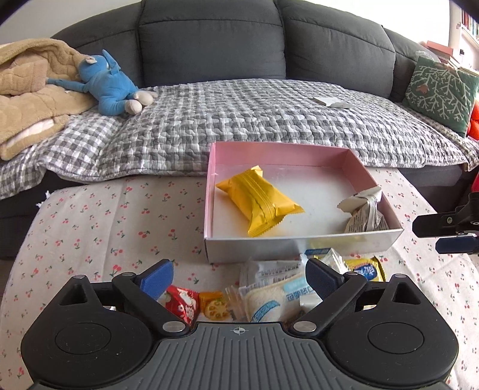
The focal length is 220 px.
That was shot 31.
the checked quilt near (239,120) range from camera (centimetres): 42
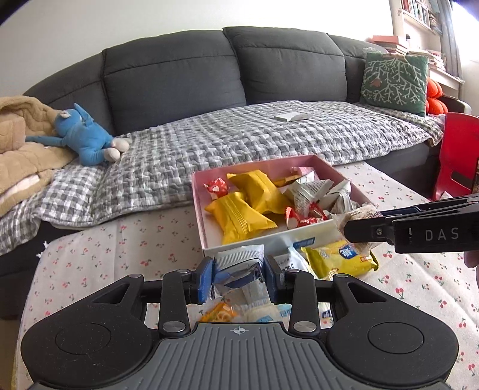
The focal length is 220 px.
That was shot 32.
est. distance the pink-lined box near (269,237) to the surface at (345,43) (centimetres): 136
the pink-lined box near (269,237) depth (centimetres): 26
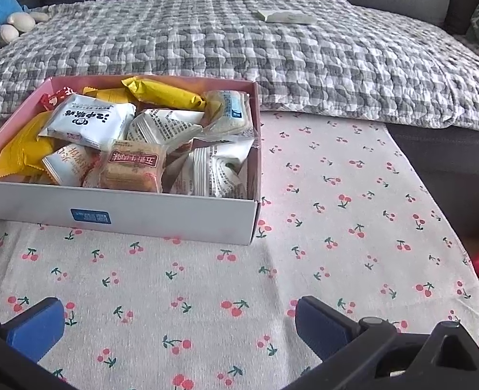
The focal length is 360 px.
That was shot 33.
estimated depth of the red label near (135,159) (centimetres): 25
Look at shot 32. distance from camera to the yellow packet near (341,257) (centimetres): 24
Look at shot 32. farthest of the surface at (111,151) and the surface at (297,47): surface at (297,47)
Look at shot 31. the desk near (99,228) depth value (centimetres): 29
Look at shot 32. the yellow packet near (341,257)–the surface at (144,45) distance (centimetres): 105
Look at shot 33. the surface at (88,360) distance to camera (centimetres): 19
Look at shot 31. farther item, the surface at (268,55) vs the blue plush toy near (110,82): surface at (268,55)
